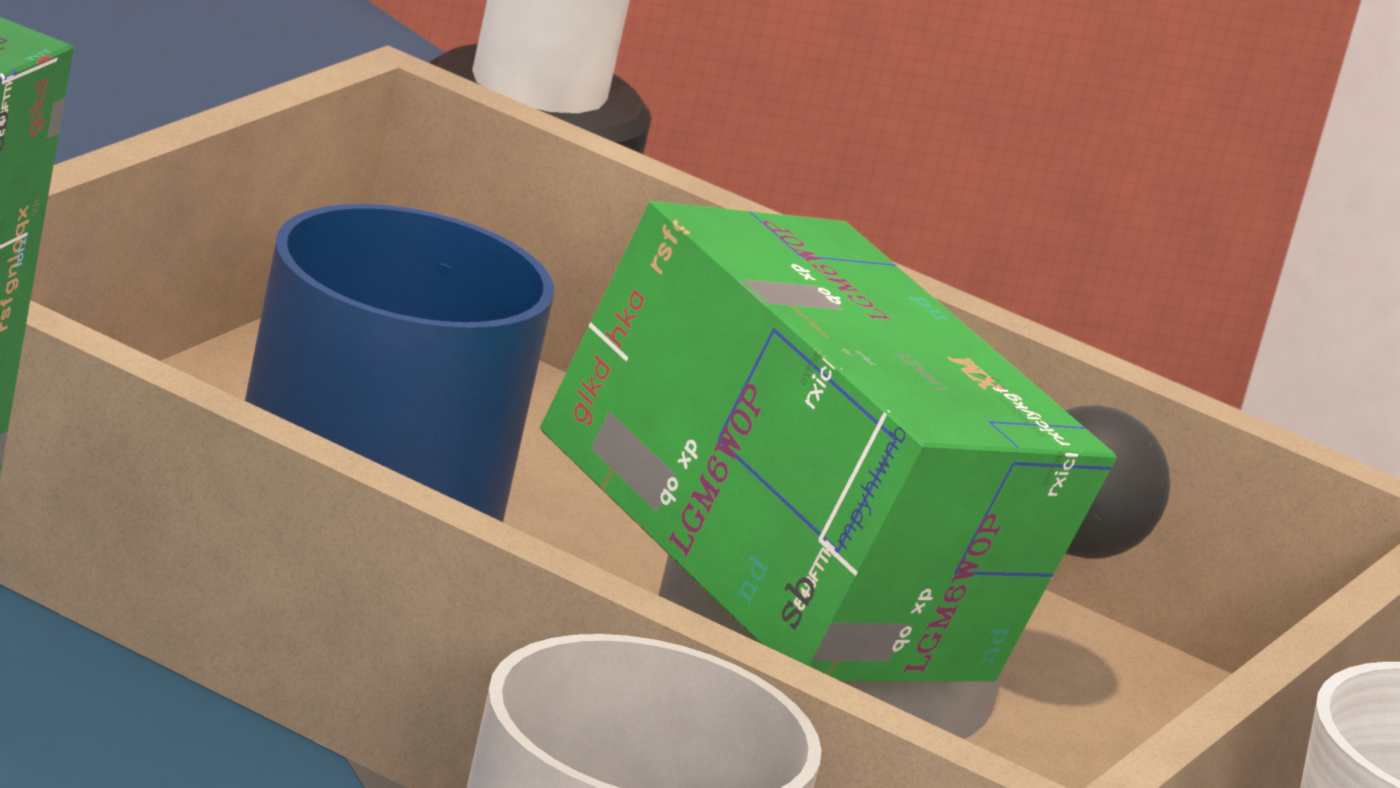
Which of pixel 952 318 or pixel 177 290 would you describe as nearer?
pixel 952 318

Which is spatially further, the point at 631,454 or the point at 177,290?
the point at 177,290

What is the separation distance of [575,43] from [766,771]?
48.2cm

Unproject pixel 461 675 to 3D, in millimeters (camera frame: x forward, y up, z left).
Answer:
(1165, -71, 60)

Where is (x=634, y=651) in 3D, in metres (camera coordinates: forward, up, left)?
(1.101, -0.061, 0.016)

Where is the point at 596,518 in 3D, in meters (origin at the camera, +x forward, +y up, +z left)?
(1.341, -0.036, 0.030)

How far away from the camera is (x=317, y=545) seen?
1177 mm

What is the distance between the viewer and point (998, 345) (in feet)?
4.43

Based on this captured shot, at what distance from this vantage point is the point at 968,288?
3695mm

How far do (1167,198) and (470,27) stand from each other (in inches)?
22.90

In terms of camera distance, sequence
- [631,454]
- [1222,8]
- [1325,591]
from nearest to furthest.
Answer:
[631,454] < [1325,591] < [1222,8]

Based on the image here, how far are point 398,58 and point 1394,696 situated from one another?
448 mm

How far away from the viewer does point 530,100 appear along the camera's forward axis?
60.45 inches

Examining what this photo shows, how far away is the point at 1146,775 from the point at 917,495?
89mm

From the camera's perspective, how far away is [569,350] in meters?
1.43

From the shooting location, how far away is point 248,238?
1390 millimetres

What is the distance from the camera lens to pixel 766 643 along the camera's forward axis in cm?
116.1

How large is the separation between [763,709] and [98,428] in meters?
0.21

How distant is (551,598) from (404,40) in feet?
1.82

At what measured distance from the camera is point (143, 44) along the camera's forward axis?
1.61 m

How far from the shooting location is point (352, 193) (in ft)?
4.71

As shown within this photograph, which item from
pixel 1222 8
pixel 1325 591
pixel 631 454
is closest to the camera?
pixel 631 454

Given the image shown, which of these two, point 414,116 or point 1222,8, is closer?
point 414,116
